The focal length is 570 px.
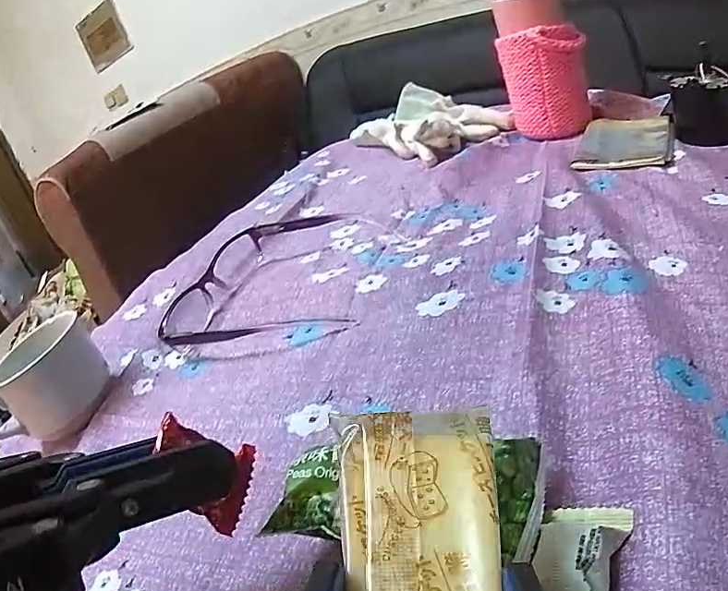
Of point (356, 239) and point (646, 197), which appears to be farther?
point (356, 239)

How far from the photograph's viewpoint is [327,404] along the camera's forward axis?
278 millimetres

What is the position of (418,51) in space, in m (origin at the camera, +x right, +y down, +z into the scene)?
(0.137, -0.717, 1.536)

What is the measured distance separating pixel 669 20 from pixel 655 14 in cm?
3.8

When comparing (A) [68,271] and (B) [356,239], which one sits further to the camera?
(A) [68,271]

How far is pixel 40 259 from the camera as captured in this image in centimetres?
304.4

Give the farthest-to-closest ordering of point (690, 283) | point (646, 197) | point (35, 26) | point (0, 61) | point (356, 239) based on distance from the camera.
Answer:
point (0, 61), point (35, 26), point (356, 239), point (646, 197), point (690, 283)

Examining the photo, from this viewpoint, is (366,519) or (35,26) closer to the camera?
(366,519)

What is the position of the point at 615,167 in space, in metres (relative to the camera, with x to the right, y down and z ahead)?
(0.193, -0.110, 0.412)

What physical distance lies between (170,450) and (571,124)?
1.572 feet

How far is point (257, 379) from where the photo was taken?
1.077 ft

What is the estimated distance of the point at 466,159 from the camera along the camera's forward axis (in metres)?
0.52

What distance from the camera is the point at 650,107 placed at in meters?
0.50

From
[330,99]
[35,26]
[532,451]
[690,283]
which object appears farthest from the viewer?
[35,26]

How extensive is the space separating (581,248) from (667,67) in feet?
3.88

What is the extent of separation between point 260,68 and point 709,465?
188.8 centimetres

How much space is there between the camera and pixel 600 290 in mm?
264

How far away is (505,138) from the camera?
549 mm

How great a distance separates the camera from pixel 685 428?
0.583ft

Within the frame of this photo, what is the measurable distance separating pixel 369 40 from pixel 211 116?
538mm

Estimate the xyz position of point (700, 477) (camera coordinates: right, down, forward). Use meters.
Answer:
(0.113, 0.056, 0.159)

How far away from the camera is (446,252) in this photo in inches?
14.47

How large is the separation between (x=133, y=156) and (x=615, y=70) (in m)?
1.21
